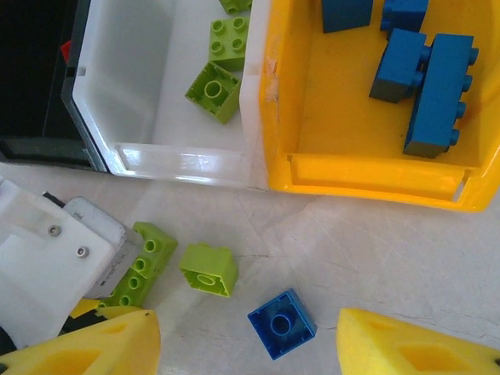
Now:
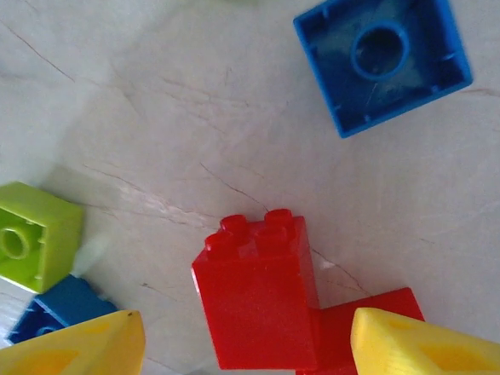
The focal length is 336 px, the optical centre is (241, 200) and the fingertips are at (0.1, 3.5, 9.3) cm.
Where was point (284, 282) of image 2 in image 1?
out of view
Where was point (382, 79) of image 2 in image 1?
[284, 335]
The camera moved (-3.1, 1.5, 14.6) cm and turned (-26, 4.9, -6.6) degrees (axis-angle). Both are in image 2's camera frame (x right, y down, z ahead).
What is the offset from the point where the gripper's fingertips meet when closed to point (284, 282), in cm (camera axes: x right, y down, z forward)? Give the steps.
Match in image 1: out of view, so can't triangulate
Depth by eye ≈ 9.4 cm
Right of the camera = (x - centre x) * depth / focal length = (284 - 241) * 9.4 / 336 = 1.2 cm
Down from the camera = (y - centre y) * depth / focal length = (282 - 200) * 9.4 / 336 = 2.3 cm
Offset = (right, down, depth) - fingertips = (1.2, 2.3, 9.4) - (0.1, 3.5, 9.3) = (1.1, -1.2, 0.1) cm
Between the fingers? maybe
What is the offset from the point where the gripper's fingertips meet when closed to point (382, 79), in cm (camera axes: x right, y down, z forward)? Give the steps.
Match in image 1: (284, 335)
Lens distortion: small
With the camera's turn undone = (284, 335) rotated by (26, -4.9, 6.6) degrees = (247, 178)
Disparity in x = 247 - 382 = -135 px
Pixels from centre = 247 - 241 = 6 px
Depth = (focal length * move right - pixels from centre * move ahead) / disparity = (336 * (-3.1) - 6 * 14.6) / (-135) = (-1041.6 - 87.6) / (-135) = -1129.2 / (-135) = 8.4 cm
Right of the camera = (x - centre x) * depth / focal length = (382 - 241) * 8.4 / 336 = 3.5 cm
Down from the camera = (y - centre y) * depth / focal length = (79 - 200) * 8.4 / 336 = -3.0 cm
Offset = (right, down, depth) - fingertips = (3.5, -3.0, 8.4) - (0.1, 3.5, 9.3) = (3.4, -6.5, -0.9) cm
Between the fingers? no
